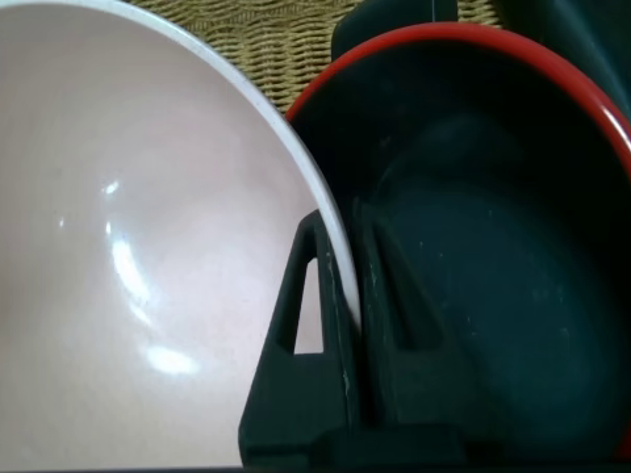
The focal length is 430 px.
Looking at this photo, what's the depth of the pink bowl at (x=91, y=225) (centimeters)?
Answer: 15.1 cm
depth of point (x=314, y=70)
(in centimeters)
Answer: 26.0 cm
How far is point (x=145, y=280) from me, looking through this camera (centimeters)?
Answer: 15.4 cm
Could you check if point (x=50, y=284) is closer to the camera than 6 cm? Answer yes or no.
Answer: No
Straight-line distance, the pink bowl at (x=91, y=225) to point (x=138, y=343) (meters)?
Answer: 0.046 m
